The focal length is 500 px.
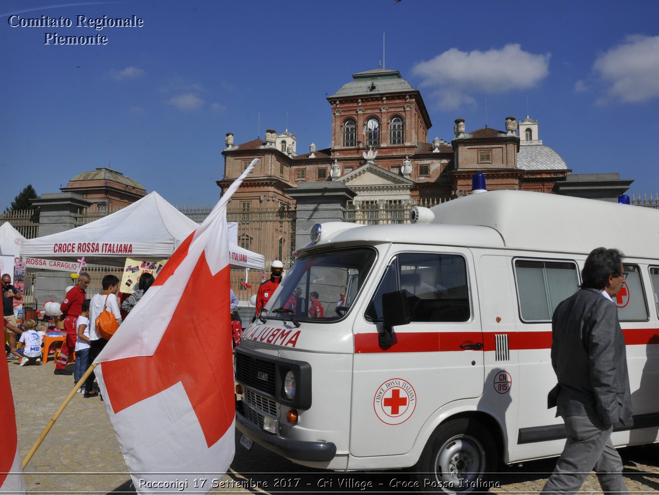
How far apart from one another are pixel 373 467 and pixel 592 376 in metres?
1.72

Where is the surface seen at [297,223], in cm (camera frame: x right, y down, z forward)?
(-83, -62, 1299)

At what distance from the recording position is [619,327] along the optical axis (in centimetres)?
338

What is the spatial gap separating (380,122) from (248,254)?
175 ft

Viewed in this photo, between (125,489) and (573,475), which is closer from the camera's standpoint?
(573,475)

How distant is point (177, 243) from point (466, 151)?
47.7m

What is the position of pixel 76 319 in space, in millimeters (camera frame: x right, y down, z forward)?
(-4965, 1407, 9771)

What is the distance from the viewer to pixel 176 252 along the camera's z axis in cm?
326

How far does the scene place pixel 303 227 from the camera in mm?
12888

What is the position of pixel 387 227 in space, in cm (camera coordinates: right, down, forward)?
(51, -17, 438)

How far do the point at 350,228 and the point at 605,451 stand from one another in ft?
8.85

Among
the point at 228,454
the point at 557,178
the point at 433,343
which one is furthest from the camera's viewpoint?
the point at 557,178

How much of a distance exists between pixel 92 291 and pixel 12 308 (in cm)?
735

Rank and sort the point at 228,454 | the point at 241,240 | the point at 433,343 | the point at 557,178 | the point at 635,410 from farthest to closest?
the point at 557,178, the point at 241,240, the point at 635,410, the point at 433,343, the point at 228,454

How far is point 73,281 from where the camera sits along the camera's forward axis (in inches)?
627

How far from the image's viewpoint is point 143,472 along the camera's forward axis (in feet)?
9.28

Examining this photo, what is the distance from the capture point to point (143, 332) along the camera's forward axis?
9.92 ft

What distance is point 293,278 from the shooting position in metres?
4.93

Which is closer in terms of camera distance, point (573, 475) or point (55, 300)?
point (573, 475)

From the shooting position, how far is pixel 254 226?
1450 centimetres

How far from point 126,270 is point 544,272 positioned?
27.0 ft

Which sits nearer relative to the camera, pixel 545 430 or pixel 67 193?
pixel 545 430

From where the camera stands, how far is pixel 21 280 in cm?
1554
